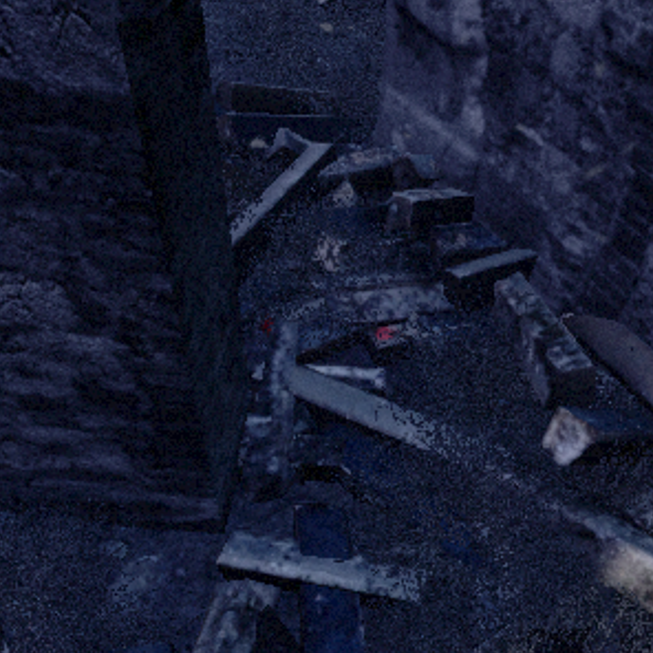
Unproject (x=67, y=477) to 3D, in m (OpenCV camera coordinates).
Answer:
(-0.98, 0.60, 2.89)

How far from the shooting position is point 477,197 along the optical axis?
434cm

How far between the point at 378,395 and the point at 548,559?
1.22 meters

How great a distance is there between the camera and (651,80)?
118 inches

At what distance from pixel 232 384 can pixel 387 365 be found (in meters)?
1.15

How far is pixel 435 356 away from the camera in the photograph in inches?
141

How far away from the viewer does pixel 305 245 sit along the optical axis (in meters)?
4.37

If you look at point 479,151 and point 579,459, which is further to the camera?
point 479,151

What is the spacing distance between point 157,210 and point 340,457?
1432mm

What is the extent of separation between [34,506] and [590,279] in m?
2.81

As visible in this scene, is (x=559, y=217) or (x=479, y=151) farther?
(x=479, y=151)

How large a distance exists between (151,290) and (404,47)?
315 cm

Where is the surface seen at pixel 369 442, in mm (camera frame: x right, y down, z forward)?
(218, 557, 3320)

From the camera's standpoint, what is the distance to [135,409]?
2.57m

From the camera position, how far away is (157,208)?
80.1 inches

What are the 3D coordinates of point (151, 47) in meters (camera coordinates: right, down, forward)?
(-0.42, -0.68, 1.91)

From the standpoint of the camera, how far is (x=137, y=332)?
2325 mm

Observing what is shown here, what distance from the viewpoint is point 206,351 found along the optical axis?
102 inches

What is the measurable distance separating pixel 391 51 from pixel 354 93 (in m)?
0.74

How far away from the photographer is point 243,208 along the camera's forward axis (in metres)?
4.39

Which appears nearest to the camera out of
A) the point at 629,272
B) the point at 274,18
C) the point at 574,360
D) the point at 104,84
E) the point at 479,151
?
the point at 104,84

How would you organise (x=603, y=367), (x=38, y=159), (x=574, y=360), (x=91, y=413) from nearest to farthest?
1. (x=38, y=159)
2. (x=91, y=413)
3. (x=574, y=360)
4. (x=603, y=367)

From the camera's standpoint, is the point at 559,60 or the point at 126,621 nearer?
the point at 126,621
